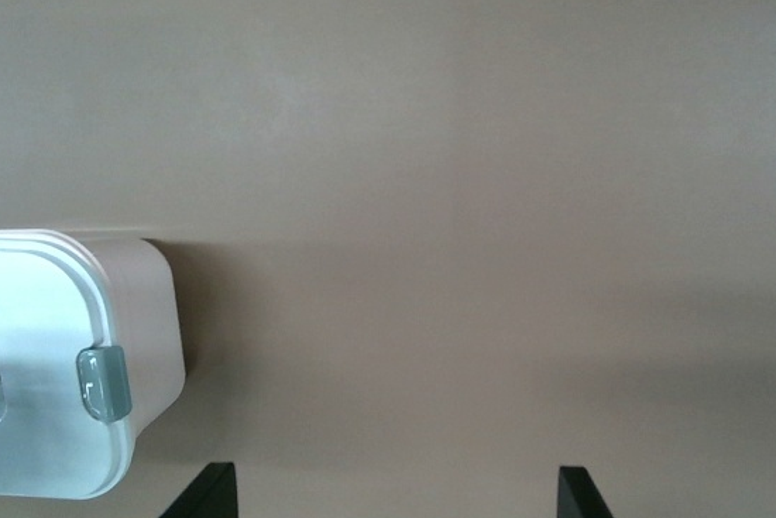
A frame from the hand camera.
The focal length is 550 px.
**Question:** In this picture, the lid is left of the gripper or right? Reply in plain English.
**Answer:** Left.

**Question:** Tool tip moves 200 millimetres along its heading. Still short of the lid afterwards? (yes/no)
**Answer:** yes

